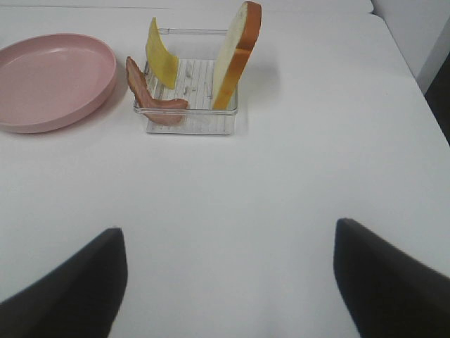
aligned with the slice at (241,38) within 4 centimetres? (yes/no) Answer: No
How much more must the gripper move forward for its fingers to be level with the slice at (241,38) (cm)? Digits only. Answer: 34.2
